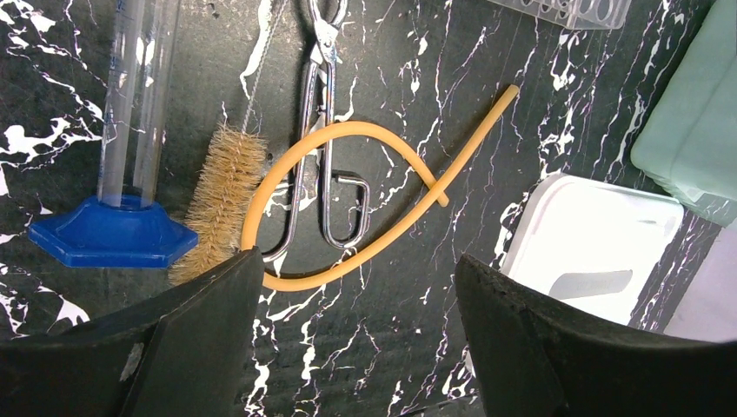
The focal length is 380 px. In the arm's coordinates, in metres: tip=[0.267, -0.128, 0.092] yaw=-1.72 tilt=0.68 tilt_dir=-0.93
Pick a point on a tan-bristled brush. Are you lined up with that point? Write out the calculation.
Tan-bristled brush: pixel (236, 151)
Going straight down, the gripper lands at: (293, 198)
Offset right in the image ~ -0.029 m
Offset up in the image ~ 0.032 m
Image right, in the arm's axes = (cos(yaw), sin(yaw)) = (cos(-1.72), sin(-1.72)) = (-0.149, -0.989)
Image up, in the arm's axes = (-sin(yaw), cos(yaw)) = (0.989, -0.149)
Move = offset right * image right + offset up * image up = -0.029 * (-0.149, -0.989) + 0.032 * (0.989, -0.149) = (0.036, 0.024) m
New position = tip + move = (0.267, -0.128) + (0.036, 0.024) = (0.303, -0.104) m
Distance to move = sqrt(0.036**2 + 0.024**2) = 0.043 m
Lined up (within 0.02 m)? 0.043 >= 0.02, so no
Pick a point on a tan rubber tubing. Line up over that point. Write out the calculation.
Tan rubber tubing: pixel (344, 129)
Going straight down, the gripper lands at: (293, 198)
Offset right in the image ~ 0.027 m
Offset up in the image ~ 0.037 m
Image right, in the arm's axes = (cos(yaw), sin(yaw)) = (cos(-1.72), sin(-1.72)) = (-0.149, -0.989)
Image up, in the arm's axes = (-sin(yaw), cos(yaw)) = (0.989, -0.149)
Move = offset right * image right + offset up * image up = 0.027 * (-0.149, -0.989) + 0.037 * (0.989, -0.149) = (0.033, -0.032) m
New position = tip + move = (0.267, -0.128) + (0.033, -0.032) = (0.300, -0.160) m
Distance to move = sqrt(0.033**2 + (-0.032)**2) = 0.046 m
Lined up before the move (within 0.02 m)? 0.046 >= 0.02, so no
